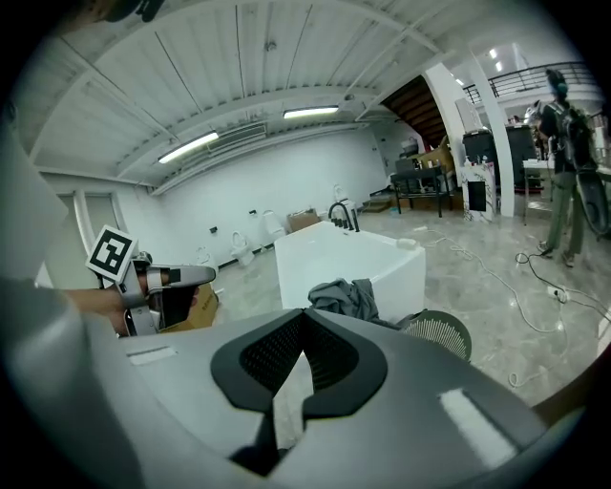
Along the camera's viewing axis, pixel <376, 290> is 22 in out.
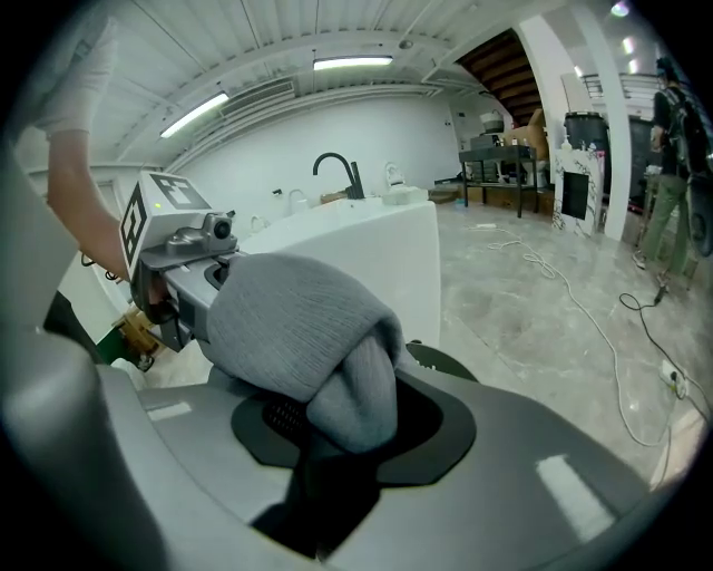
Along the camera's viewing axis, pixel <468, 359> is 21 in out.
